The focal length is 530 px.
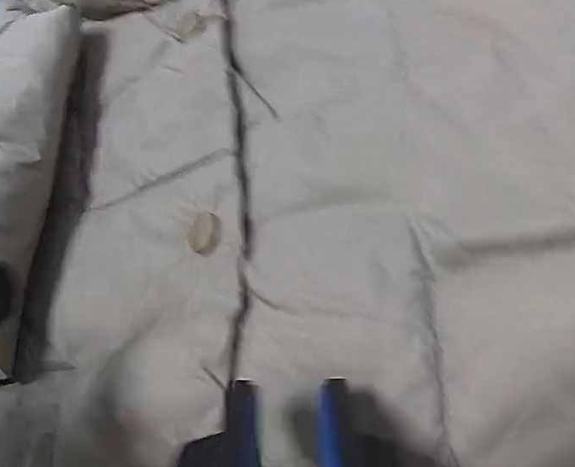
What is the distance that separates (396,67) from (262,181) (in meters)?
0.052

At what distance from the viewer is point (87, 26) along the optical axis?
0.208 m

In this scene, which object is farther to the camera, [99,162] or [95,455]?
[99,162]

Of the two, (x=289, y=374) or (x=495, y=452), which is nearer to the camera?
(x=495, y=452)

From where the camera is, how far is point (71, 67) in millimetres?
190

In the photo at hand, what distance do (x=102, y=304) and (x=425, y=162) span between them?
109mm

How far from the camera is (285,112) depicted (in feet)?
0.518

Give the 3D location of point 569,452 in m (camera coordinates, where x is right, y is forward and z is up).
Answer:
(0.063, 0.098, -0.048)

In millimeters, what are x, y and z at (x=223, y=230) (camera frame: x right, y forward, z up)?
(-19, 152, 1)

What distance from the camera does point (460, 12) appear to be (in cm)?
14.4

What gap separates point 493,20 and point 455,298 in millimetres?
83

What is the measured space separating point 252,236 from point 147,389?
0.181 feet

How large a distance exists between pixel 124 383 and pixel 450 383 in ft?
0.316

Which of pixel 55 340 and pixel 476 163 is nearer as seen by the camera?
pixel 476 163

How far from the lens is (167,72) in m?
0.182

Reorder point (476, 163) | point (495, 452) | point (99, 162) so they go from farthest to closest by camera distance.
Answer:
1. point (99, 162)
2. point (476, 163)
3. point (495, 452)

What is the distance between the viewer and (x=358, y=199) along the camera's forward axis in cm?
13.8

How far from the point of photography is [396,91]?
144mm

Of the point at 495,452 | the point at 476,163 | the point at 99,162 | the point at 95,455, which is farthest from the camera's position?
the point at 99,162

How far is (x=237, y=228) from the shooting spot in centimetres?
15.0

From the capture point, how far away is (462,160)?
130 millimetres

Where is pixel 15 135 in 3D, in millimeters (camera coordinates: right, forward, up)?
(-93, 163, 35)

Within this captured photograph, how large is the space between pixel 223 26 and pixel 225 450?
149mm
